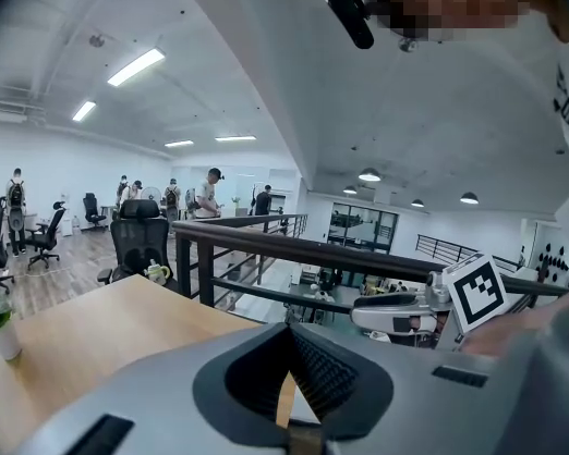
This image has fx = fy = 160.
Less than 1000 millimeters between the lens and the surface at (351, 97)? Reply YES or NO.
NO
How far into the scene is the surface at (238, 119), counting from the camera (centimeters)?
It's about 429.7 centimeters away.
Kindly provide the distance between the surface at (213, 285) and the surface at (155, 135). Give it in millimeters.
Roughly 6686 millimeters in a straight line.
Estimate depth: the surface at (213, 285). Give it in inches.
27.4 inches from the camera.
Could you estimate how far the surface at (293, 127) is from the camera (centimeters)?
Maybe 207.1 centimeters.
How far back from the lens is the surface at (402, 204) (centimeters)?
Somewhere near 634.7 centimeters.
